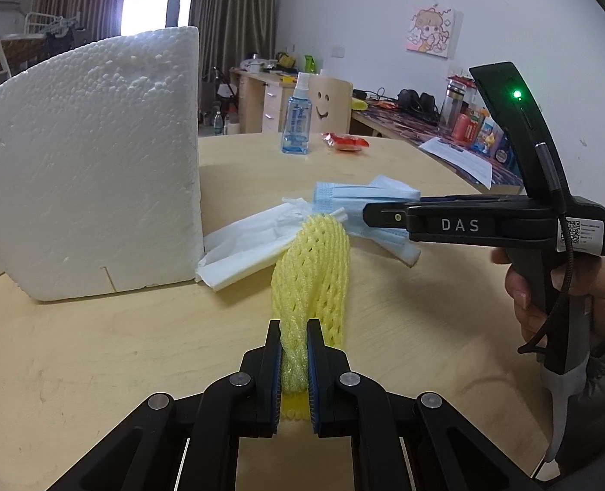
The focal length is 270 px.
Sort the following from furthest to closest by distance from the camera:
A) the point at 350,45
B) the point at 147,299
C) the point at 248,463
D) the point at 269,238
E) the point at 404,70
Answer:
1. the point at 350,45
2. the point at 404,70
3. the point at 269,238
4. the point at 147,299
5. the point at 248,463

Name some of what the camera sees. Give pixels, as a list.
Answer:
- yellow foam net (313, 270)

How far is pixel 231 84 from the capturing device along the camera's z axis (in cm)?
248.2

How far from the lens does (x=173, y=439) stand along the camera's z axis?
5.2 centimetres

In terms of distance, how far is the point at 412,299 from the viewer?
7.67 inches

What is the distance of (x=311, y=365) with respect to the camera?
0.083 m

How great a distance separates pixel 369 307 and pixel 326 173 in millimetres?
221

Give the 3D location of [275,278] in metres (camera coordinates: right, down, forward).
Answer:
(-0.013, 0.017, 0.133)

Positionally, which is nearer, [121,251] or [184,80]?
[184,80]

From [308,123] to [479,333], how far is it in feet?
1.141

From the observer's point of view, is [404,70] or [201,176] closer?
[201,176]

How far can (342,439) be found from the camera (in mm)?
110

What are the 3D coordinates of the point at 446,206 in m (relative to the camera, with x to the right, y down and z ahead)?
(0.069, -0.019, 0.113)

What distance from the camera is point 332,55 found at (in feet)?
5.736

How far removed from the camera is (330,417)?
0.203ft

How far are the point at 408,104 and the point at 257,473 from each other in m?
1.277

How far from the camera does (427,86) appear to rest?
1.074 meters

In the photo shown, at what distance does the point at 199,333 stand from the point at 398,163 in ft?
1.408
